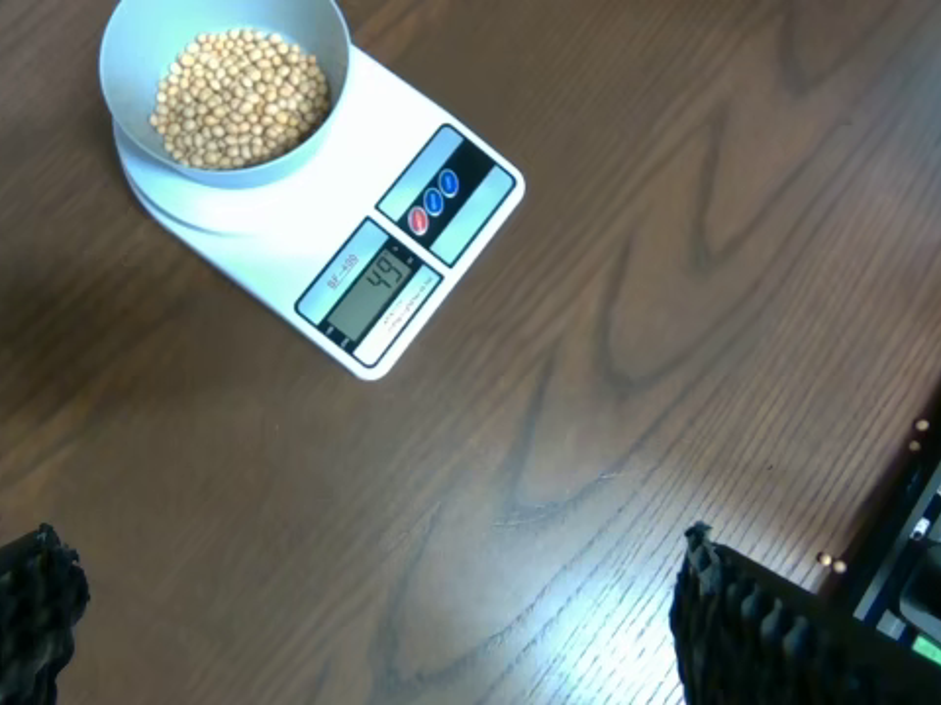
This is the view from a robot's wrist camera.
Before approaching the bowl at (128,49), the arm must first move 5.0 in left and 2.7 in up.
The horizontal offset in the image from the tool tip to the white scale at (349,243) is 0.7 in left.
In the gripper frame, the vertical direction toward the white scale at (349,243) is down.
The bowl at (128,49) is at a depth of 12.4 in.
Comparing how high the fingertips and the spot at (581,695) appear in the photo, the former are higher.
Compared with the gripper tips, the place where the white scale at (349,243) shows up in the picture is higher.
